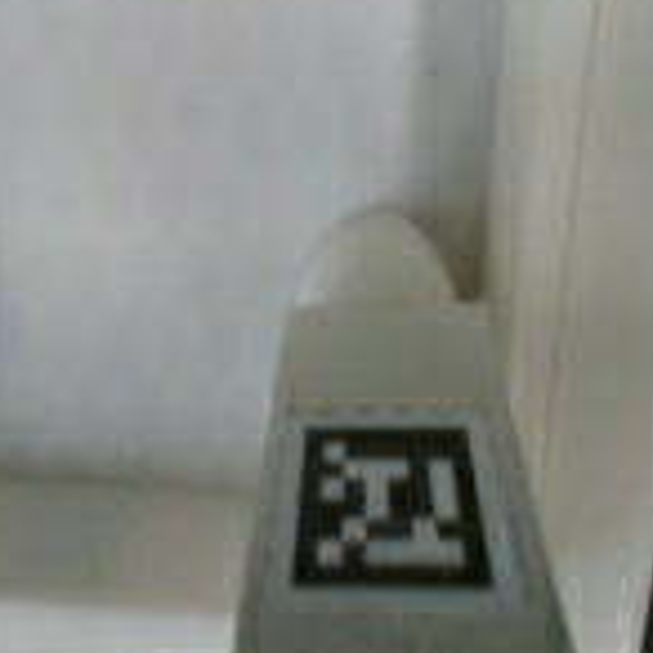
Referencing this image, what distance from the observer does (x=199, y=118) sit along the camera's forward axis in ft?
0.429

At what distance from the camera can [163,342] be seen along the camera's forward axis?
139mm

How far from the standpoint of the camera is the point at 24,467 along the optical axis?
145mm

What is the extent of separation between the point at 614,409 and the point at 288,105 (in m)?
0.064

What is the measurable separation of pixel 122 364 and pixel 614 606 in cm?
9.5

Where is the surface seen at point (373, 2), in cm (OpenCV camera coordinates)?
(0.8, -3.2, 12.7)

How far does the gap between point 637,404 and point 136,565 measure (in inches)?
3.47

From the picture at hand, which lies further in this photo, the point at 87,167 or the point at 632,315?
the point at 87,167

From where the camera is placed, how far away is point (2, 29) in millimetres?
128

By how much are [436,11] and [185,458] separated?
0.069m

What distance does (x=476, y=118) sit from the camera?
130 millimetres

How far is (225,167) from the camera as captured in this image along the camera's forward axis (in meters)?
0.132

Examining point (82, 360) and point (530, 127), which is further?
point (82, 360)

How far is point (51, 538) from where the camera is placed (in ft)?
0.434

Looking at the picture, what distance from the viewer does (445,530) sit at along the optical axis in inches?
2.88

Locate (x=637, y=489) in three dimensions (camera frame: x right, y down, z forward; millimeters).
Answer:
(52, 15, 116)

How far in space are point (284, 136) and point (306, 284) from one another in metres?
0.016

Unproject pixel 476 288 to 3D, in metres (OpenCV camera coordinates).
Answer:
(0.029, -0.004, 0.137)

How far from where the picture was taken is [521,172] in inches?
4.38

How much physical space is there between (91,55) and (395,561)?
0.282 ft
